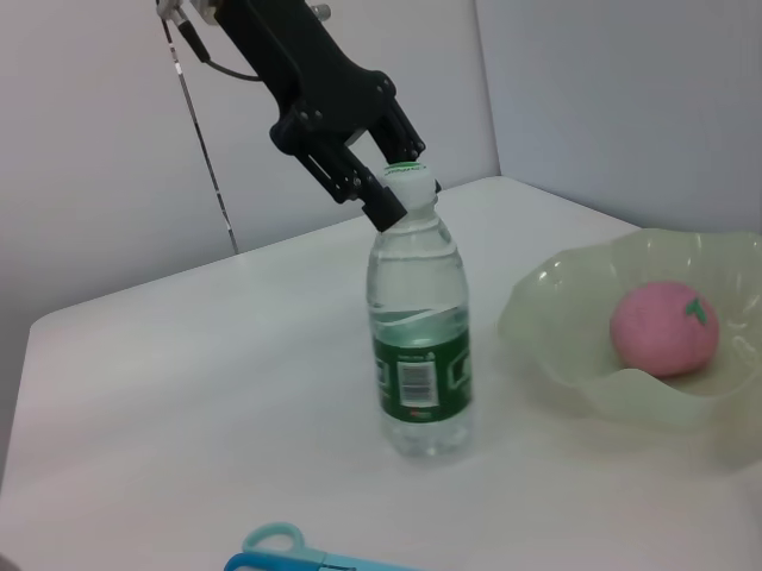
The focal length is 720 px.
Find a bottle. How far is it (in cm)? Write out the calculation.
Location: (418, 346)
Edge pixels: (411, 162), (424, 457)
Size in the image = sqrt((424 - 411)^2 + (457 - 162)^2) = 295 px
Real size ≈ 18.7 cm
Distance from the camera = focal length * real size / size in the image = 720 * 18.7 / 295 = 45.6 cm
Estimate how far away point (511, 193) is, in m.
0.883
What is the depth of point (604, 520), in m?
0.387
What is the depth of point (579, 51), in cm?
72.6
